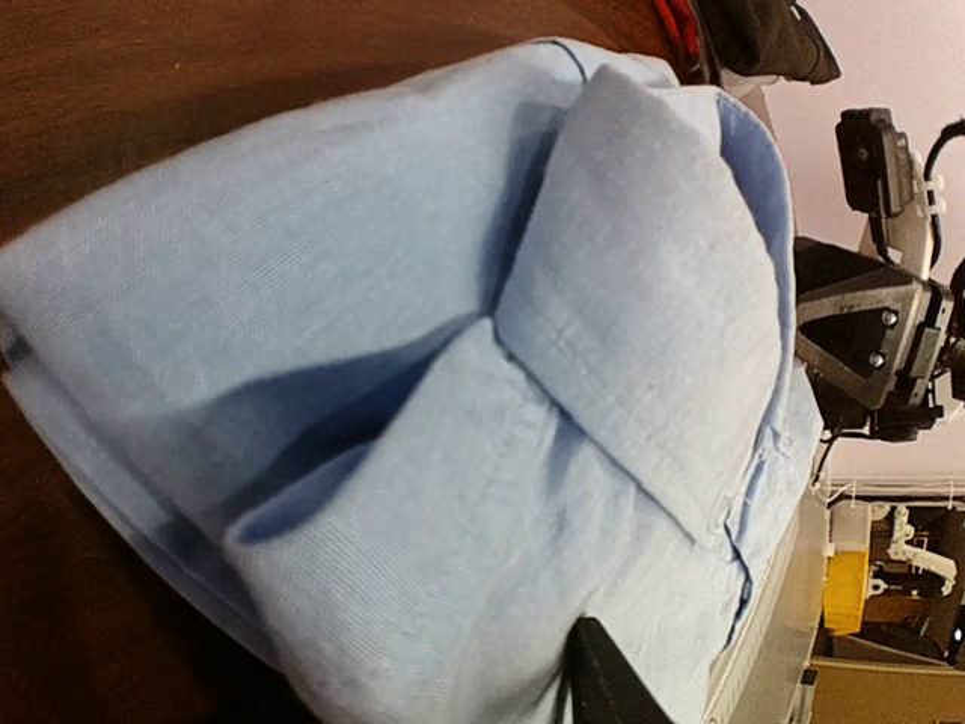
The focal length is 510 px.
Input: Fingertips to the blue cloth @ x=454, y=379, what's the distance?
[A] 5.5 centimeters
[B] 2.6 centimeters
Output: A
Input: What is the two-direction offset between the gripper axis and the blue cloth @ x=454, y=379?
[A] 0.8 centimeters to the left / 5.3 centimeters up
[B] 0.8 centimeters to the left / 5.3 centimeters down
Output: A
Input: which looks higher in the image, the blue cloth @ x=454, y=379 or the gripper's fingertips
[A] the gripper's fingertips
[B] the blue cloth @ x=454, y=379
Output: B
